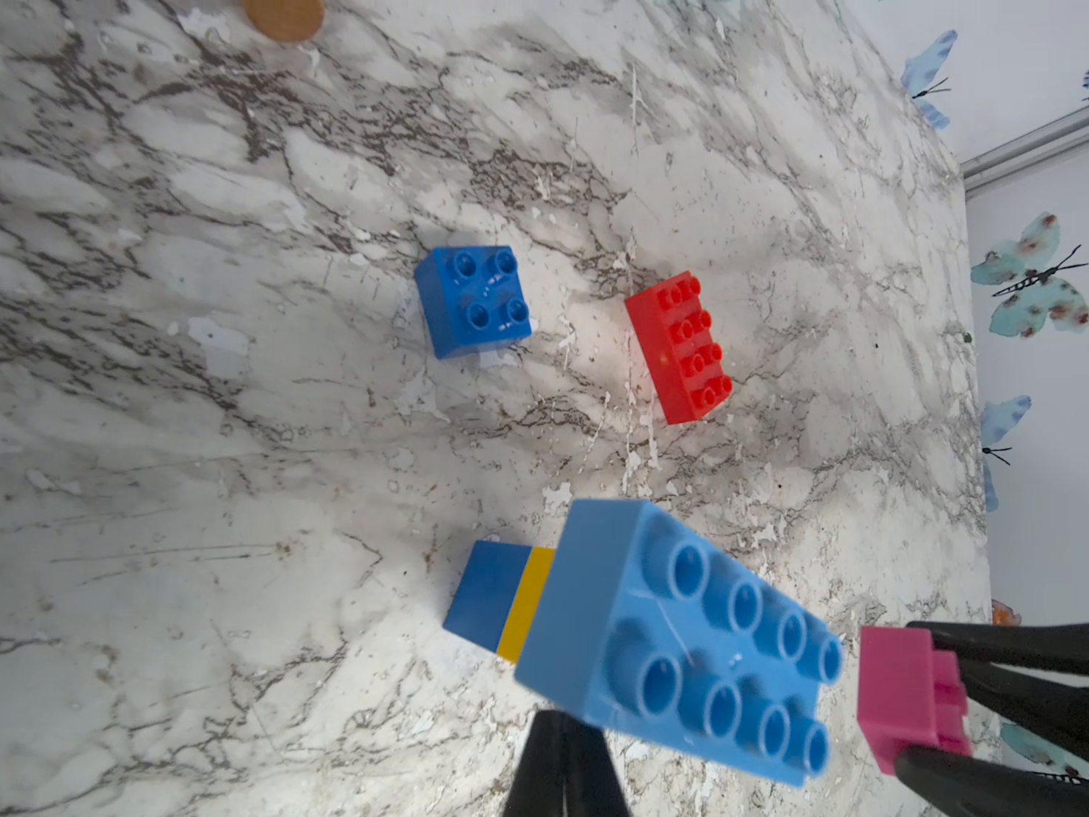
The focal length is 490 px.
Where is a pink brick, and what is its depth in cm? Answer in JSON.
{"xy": [909, 677], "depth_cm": 14.0}
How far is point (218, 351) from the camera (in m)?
0.14
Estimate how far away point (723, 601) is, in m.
0.08
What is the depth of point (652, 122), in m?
0.27
